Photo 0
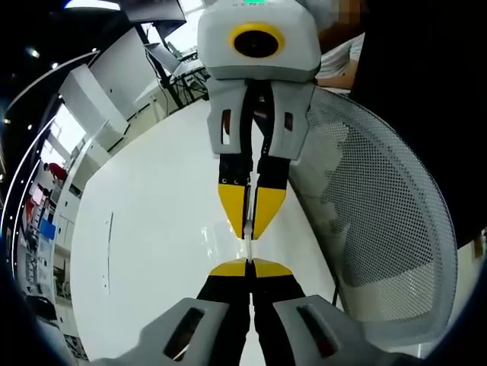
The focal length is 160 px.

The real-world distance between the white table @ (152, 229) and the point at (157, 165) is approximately 22.9 cm.
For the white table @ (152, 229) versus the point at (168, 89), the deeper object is the point at (168, 89).
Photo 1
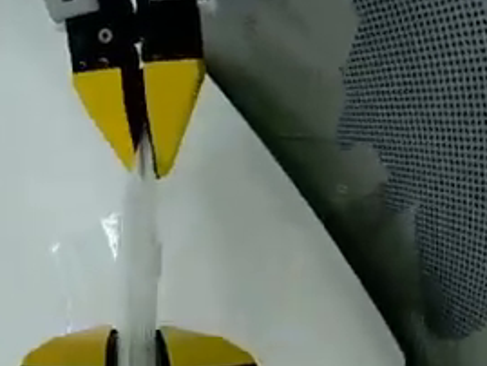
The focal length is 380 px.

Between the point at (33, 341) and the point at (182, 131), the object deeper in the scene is the point at (33, 341).
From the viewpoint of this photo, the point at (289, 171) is 29.3 cm away.
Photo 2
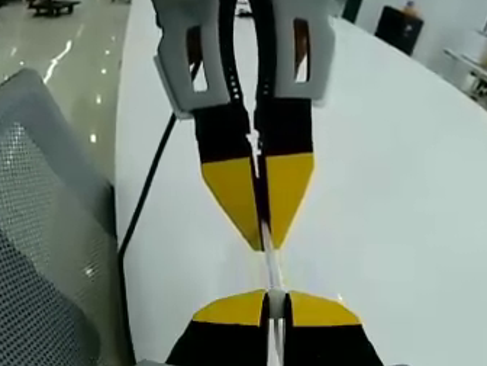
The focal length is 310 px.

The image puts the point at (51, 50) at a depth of 259.0 cm.
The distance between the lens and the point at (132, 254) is 27.4 cm.
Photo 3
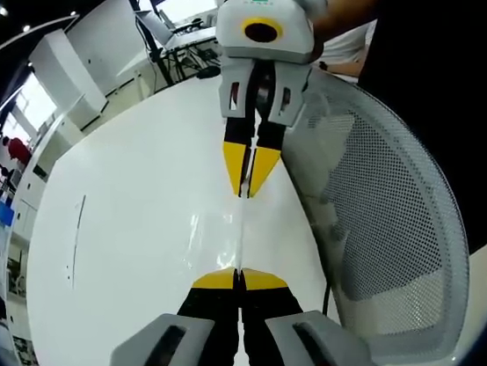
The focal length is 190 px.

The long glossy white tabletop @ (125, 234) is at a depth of 32.7 cm.
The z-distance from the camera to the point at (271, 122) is 15.3 cm.
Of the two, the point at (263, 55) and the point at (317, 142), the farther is the point at (317, 142).
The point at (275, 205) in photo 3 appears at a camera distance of 29.7 cm.
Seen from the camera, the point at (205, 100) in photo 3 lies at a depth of 52.5 cm.
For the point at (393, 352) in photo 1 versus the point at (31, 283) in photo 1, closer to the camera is the point at (393, 352) in photo 1.
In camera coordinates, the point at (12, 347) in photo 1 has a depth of 26.2 cm.
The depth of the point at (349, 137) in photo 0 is 19.7 cm.
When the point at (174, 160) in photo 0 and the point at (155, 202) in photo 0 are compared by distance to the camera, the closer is the point at (155, 202) in photo 0.
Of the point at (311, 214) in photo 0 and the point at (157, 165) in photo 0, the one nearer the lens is the point at (311, 214) in photo 0.
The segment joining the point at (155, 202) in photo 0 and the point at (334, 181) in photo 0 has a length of 42.2 cm.
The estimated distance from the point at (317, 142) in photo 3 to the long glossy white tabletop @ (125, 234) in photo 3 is 41.3 cm.
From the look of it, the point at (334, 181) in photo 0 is 24.5 cm from the camera.
